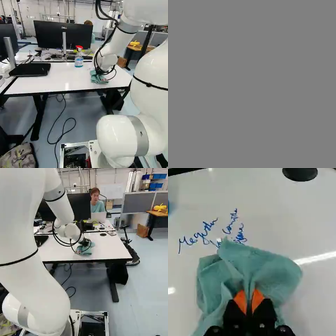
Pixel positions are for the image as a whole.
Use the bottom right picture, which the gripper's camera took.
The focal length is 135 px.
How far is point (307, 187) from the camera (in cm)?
32.6
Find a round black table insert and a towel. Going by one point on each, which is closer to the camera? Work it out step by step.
Round black table insert: at (300, 171), depth ≈ 35.0 cm
Towel: at (259, 267), depth ≈ 17.6 cm
Compare the depths: 17.6 < 35.0
Closer to the camera: towel
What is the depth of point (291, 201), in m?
0.310
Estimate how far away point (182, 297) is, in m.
0.229
